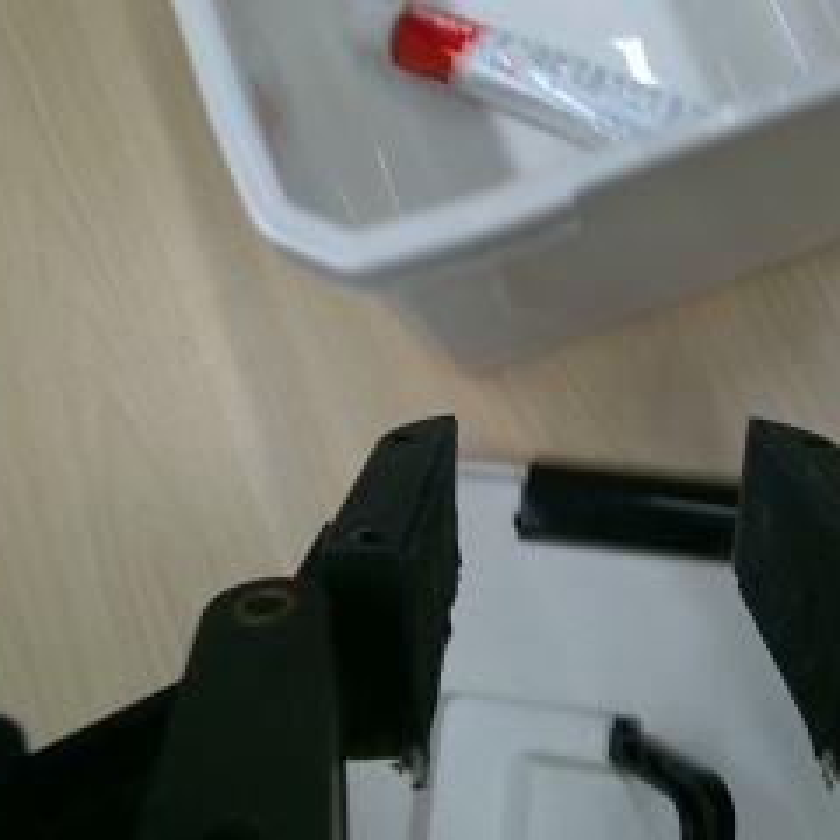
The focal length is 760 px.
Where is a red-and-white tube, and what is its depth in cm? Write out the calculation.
Pixel: (582, 99)
Opposite edges: (526, 118), (551, 49)
Size in the image = √((551 − 526)² + (118 − 49)²) = 73 px
Real size ≈ 2.3 cm
Distance = focal length × real size / size in the image = 760 × 2.3 / 73 = 23.9 cm
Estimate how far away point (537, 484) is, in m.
0.220
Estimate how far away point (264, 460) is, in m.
0.255
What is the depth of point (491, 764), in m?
0.235
